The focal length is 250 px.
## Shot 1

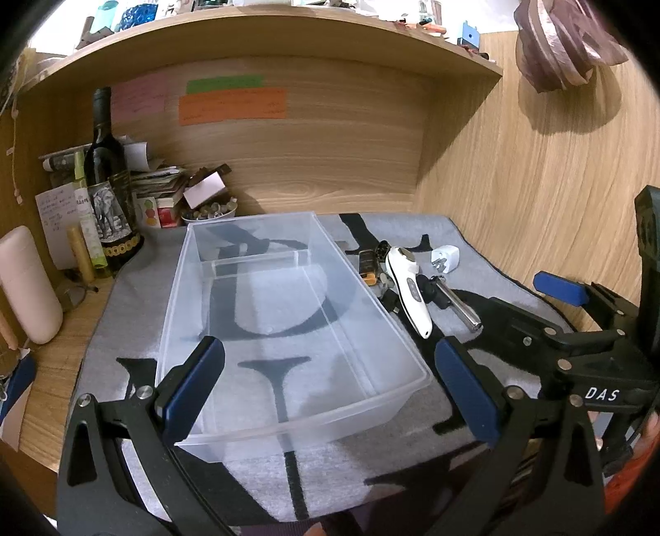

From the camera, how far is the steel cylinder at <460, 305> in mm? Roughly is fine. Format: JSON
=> {"estimate_mm": 288}
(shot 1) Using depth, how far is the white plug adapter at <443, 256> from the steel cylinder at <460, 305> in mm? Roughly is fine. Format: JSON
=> {"estimate_mm": 98}
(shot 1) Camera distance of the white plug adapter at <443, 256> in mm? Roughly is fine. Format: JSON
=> {"estimate_mm": 361}
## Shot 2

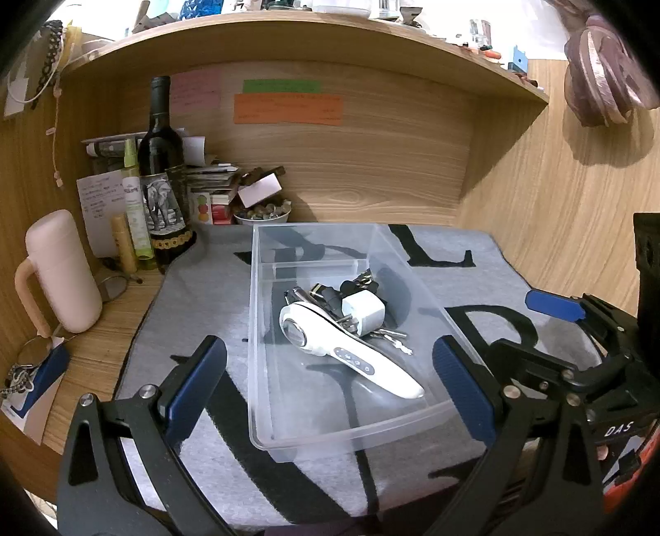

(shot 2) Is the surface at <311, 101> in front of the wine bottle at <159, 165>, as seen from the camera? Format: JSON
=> {"estimate": false}
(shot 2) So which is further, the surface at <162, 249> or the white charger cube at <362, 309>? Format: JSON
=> {"estimate": "surface at <162, 249>"}
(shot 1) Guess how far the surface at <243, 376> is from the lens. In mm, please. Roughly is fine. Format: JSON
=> {"estimate_mm": 198}
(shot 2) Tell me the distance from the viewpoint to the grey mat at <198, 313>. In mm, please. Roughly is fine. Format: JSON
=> {"estimate_mm": 264}
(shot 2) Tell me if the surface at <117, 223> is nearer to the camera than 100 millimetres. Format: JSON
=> {"estimate": false}
